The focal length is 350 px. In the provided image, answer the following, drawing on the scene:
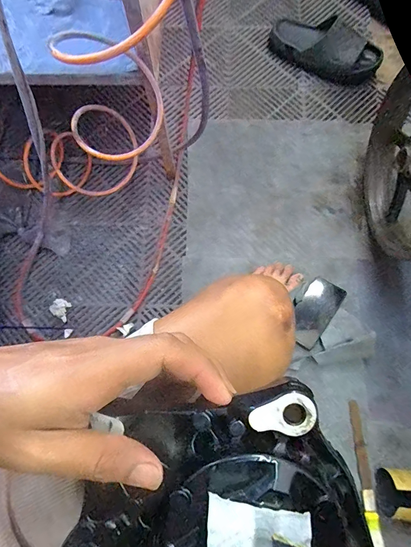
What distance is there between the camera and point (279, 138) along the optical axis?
869mm

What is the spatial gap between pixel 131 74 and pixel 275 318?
46.7 centimetres

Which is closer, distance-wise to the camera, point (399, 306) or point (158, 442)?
point (158, 442)

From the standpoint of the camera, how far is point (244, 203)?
0.834 metres

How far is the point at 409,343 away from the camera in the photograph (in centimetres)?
75.1

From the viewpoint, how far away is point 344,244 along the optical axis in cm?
80.9

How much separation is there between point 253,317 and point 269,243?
1.830 feet

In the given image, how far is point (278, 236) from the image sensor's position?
82.2 cm

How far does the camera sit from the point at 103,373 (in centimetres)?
16.6

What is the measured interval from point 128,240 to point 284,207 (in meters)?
0.377

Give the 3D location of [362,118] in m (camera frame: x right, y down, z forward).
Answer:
(0.393, -0.388, 0.879)

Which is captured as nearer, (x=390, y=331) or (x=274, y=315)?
(x=274, y=315)

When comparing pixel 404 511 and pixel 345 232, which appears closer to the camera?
pixel 404 511

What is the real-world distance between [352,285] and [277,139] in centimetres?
39.8

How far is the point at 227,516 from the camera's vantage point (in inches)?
6.43

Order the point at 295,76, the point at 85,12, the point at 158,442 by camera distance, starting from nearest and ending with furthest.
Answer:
the point at 158,442, the point at 85,12, the point at 295,76

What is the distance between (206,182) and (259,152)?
0.154 m

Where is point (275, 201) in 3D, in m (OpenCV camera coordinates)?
(0.166, -0.171, 0.834)

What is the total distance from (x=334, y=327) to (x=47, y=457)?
0.652 m

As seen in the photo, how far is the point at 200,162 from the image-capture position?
84.8cm

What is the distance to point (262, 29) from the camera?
94.2 centimetres

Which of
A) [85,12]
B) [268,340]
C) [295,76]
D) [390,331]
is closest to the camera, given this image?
[268,340]

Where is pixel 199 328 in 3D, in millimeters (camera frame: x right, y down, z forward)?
(-5, 46, 291)
